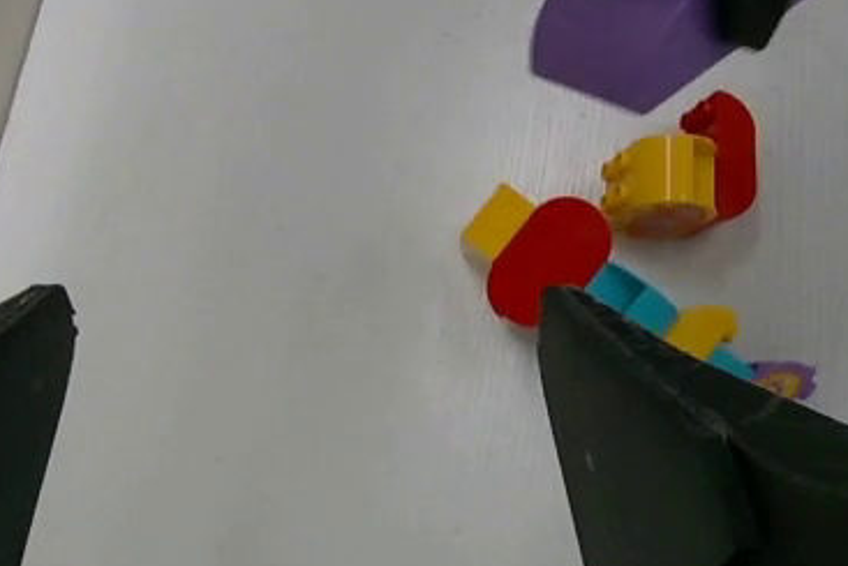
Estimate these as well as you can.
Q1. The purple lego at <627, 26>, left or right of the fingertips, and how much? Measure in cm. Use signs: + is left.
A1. -7

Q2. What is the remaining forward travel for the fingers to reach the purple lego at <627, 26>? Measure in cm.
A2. 6

